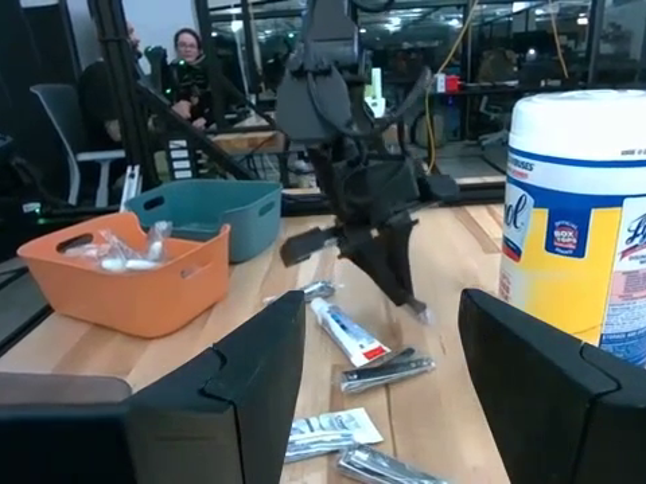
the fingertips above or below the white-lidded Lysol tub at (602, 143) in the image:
below
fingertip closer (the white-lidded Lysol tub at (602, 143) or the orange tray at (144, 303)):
the white-lidded Lysol tub
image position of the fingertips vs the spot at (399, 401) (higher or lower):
higher
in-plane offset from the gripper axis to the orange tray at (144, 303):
0.202 m left and 0.137 m down
